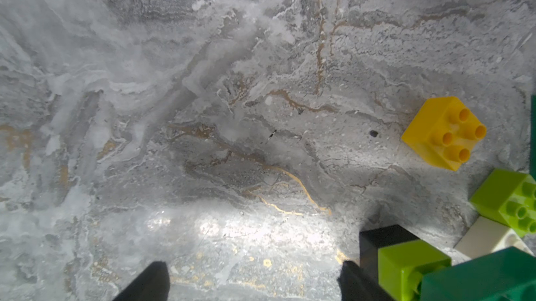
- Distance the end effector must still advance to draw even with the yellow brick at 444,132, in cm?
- Around 5.9 centimetres forward.
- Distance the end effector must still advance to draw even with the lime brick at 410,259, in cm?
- Around 2.2 centimetres forward.
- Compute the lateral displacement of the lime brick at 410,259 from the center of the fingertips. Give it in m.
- 0.087 metres right, roughly.
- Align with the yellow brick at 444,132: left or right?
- Right, no doubt.
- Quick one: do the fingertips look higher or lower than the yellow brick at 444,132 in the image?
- The fingertips are lower in the image.
